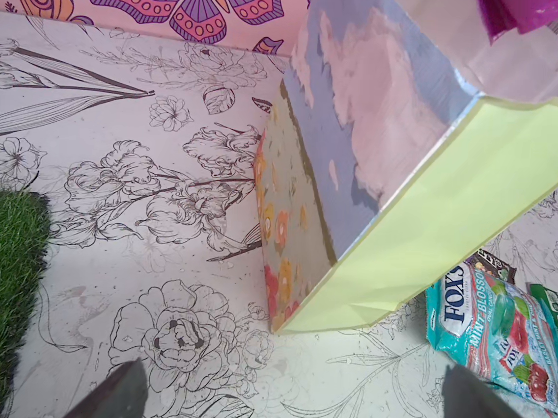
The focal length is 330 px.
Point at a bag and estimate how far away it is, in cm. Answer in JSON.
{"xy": [401, 161], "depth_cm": 15.8}
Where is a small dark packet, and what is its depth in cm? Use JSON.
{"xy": [489, 266], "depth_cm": 43.3}
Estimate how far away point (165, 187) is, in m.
0.373
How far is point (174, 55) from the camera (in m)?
0.510
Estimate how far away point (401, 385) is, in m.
0.327
